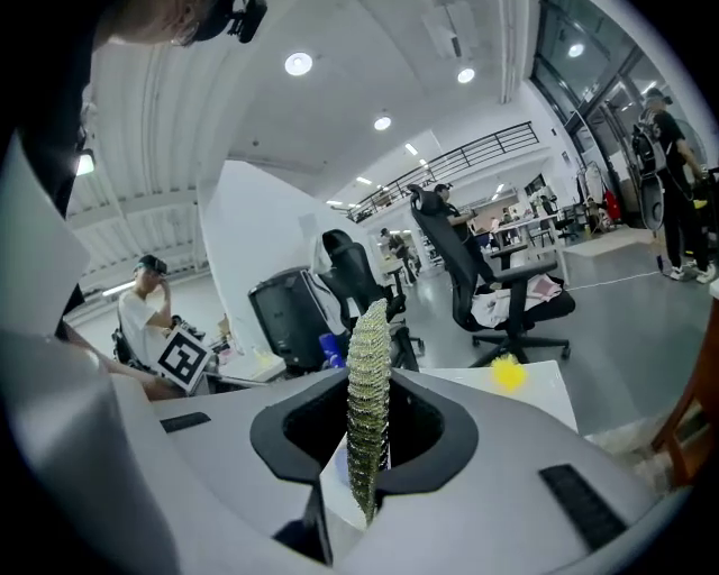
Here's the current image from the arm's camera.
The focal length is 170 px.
The distance between the camera and the scrubber located at (369, 382) comes out to 0.08 metres.
The depth of the spot at pixel (320, 284) is 1.74 metres.
Looking at the spot at pixel (271, 396) and the spot at pixel (311, 222), the camera sits closer to the spot at pixel (271, 396).
The distance between the lens and the spot at pixel (382, 395) is 0.08 metres.
Looking at the spot at pixel (445, 286) and the spot at pixel (299, 362), the one further back is the spot at pixel (445, 286).
Along the camera's viewing axis, the spot at pixel (384, 207) is 5.98 metres out.
The Euclidean distance from the spot at pixel (382, 395) to the scrubber located at (369, 382) measures 0.01 metres.
